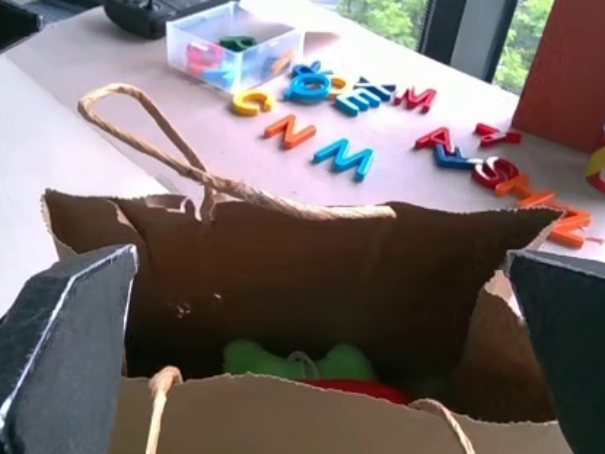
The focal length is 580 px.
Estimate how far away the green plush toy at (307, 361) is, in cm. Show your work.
Actual size: about 7.2 cm
Edges: (224, 358), (368, 364)
Size in the image = sqrt((368 - 224)^2 + (364 - 358)^2) = 144 px
Distance = focal length * actual size / size in the image = 580 * 7.2 / 144 = 29.0 cm
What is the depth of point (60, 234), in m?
0.23
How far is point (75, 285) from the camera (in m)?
0.08
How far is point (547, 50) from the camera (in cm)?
53.1
